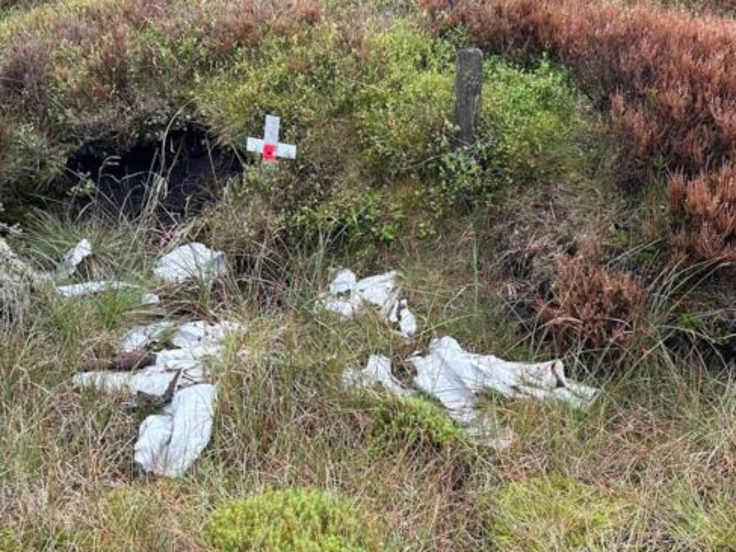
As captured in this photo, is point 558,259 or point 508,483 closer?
point 508,483

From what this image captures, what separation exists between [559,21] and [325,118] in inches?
73.1

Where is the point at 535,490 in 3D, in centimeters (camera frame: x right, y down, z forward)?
(67, 84, 331)

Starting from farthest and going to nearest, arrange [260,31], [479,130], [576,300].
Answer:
[260,31] > [479,130] > [576,300]

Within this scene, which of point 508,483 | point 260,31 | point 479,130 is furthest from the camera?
point 260,31

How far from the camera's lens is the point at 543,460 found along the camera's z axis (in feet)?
11.3

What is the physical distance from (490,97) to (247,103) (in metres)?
1.68

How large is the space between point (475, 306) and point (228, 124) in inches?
91.1

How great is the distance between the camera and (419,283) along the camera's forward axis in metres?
4.54

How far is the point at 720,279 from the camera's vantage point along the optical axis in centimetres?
403

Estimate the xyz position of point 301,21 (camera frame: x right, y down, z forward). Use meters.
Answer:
(-0.52, -2.02, 6.35)

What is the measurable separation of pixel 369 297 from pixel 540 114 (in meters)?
1.68

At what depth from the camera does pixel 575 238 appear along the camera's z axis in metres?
4.30

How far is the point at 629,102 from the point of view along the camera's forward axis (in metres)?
4.80

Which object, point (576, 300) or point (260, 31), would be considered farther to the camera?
point (260, 31)

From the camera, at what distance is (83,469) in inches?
137

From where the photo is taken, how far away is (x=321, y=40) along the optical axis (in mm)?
5993

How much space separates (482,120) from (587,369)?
1.85m

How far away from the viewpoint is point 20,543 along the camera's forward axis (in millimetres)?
3080

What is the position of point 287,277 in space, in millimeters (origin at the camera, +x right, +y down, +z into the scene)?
(-458, -3, 4780)

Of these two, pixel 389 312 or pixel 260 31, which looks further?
pixel 260 31

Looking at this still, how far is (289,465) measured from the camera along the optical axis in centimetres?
346

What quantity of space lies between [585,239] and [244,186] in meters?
2.14
